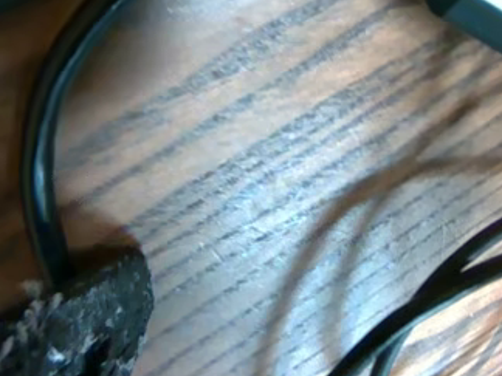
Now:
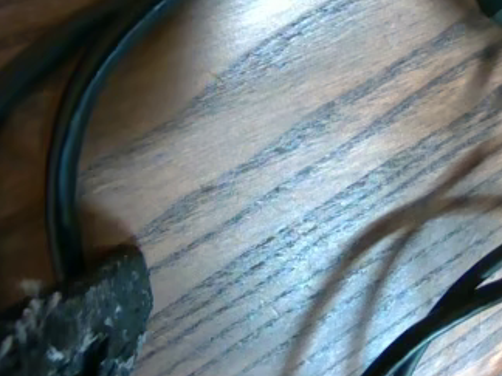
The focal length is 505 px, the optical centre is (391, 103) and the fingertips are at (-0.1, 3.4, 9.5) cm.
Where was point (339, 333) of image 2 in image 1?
[315, 307]
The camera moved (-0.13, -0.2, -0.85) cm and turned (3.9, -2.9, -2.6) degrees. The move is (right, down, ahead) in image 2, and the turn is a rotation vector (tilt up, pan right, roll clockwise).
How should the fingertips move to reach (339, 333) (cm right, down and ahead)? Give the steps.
In image 1: (315, 307)
Lens distortion: small
Corrected for the turn = (315, 307) rotated by (-3.9, 2.9, 2.6) degrees = (329, 343)
Disparity in x = 329 - 339 = -10 px
Pixels from centre = 329 - 391 = -62 px
Depth = (focal length * move right - pixels from centre * move ahead) / disparity = (505 * (-0.13) - (-62) * (-0.85)) / (-10) = (-65.65 - 52.7) / (-10) = -118.35 / (-10) = 11.8 cm
Right of the camera = (x - centre x) * depth / focal length = (339 - 391) * 11.8 / 505 = -1.2 cm
Down from the camera = (y - centre y) * depth / focal length = (333 - 103) * 11.8 / 505 = 5.4 cm
From the fingertips = (right, down, depth) - fingertips = (-1.2, 5.4, 11.8) - (-0.1, 3.4, 9.5) = (-1.1, 2.0, 2.3) cm
Between the fingers? no
